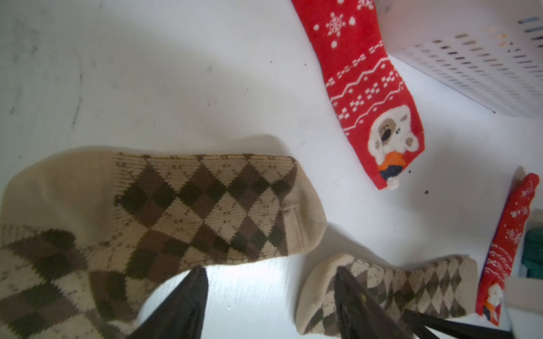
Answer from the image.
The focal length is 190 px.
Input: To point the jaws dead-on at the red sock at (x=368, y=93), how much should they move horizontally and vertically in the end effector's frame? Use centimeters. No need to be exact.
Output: Right by 8 cm, up by 7 cm.
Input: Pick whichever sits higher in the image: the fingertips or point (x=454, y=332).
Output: The fingertips.
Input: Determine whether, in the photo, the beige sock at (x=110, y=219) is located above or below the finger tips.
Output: Above.
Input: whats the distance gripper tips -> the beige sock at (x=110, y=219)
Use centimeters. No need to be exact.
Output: Roughly 9 cm.
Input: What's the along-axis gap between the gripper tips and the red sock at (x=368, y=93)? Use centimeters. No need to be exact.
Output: Roughly 10 cm.
